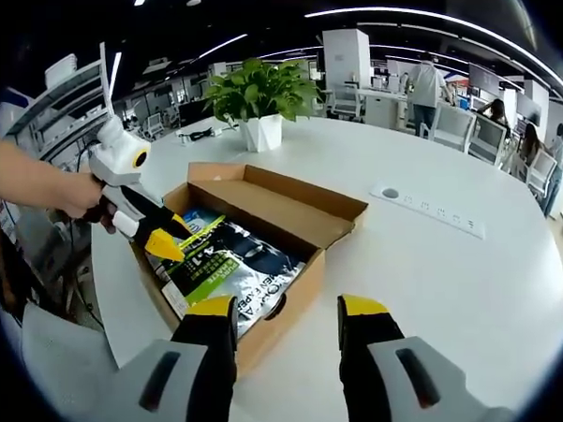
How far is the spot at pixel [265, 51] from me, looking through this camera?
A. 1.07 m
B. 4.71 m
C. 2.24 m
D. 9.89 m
B. 4.71 m
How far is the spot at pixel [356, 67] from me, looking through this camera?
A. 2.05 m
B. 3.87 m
B. 3.87 m
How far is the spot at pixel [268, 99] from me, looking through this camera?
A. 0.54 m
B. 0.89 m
A. 0.54 m
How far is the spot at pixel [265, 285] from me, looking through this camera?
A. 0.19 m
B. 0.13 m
A. 0.19 m
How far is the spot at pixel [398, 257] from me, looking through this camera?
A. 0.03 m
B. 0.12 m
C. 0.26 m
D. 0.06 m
C. 0.26 m
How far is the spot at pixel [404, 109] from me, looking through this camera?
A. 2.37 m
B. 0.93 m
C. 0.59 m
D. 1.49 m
A. 2.37 m
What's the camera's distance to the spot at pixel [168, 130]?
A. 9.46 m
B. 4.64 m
B. 4.64 m
